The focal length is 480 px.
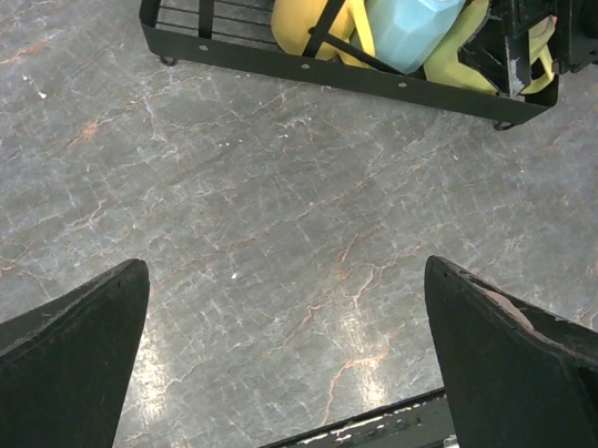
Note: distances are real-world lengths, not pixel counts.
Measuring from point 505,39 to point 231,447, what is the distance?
0.412 meters

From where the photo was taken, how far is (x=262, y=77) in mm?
496

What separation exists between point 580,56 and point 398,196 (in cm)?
21.0

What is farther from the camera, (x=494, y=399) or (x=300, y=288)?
(x=300, y=288)

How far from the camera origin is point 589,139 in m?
0.554

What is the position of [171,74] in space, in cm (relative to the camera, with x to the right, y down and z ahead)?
(-13.0, -15.2, 48.0)

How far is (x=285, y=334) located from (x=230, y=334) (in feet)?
0.175

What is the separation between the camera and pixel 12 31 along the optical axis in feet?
1.505

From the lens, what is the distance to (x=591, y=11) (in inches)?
12.48

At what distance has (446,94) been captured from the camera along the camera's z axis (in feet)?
1.522

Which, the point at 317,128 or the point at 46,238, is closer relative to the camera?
the point at 46,238

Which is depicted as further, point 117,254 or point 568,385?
point 117,254

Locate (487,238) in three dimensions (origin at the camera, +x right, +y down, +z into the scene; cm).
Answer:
(20.1, 1.6, 51.7)

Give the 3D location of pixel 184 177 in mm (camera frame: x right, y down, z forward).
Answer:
(-113, -46, 470)

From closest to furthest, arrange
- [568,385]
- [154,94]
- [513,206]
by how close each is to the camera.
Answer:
[568,385]
[154,94]
[513,206]

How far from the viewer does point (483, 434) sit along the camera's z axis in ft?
0.352

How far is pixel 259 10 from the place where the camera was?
49.7cm

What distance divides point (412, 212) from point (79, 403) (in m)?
0.440

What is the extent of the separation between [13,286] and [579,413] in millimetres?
471

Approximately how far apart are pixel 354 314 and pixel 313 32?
268 mm

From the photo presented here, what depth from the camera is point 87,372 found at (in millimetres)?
105

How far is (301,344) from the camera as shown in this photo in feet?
1.541

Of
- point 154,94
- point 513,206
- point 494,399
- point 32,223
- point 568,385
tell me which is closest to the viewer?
point 568,385
